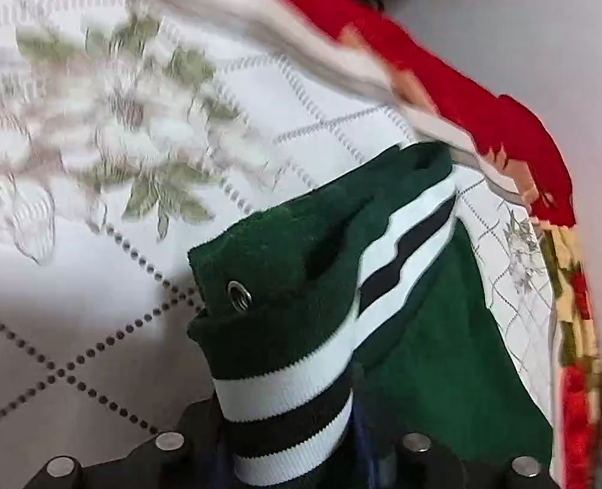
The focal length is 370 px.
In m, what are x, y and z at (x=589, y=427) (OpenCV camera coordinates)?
(0.717, 0.430, 0.612)

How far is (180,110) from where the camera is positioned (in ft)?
0.614

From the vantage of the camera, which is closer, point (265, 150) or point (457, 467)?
point (457, 467)

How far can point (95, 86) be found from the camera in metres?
0.153

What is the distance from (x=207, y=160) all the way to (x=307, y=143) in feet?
0.275

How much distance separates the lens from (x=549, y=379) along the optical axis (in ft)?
1.651

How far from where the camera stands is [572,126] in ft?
3.252

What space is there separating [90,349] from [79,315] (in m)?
0.014

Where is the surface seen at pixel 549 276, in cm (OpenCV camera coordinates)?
(48.3, 5.4, 59.7)

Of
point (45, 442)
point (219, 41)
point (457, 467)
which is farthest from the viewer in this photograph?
point (219, 41)

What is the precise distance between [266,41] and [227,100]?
0.062 metres

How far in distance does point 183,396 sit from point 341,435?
0.280 feet

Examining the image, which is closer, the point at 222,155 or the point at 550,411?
the point at 222,155

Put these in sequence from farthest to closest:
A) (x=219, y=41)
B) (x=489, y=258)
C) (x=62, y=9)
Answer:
(x=489, y=258), (x=219, y=41), (x=62, y=9)

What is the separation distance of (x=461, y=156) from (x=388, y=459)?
16.63 inches

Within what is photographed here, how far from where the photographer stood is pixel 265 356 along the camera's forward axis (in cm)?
7.6

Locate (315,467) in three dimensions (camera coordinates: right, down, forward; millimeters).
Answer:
(4, 57, 83)

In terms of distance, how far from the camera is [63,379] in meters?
0.114

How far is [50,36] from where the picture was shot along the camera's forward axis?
13.7cm

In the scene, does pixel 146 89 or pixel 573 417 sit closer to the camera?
pixel 146 89

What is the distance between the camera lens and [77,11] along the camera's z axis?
0.487 feet

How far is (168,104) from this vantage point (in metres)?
0.182

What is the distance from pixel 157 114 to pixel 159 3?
0.087 metres
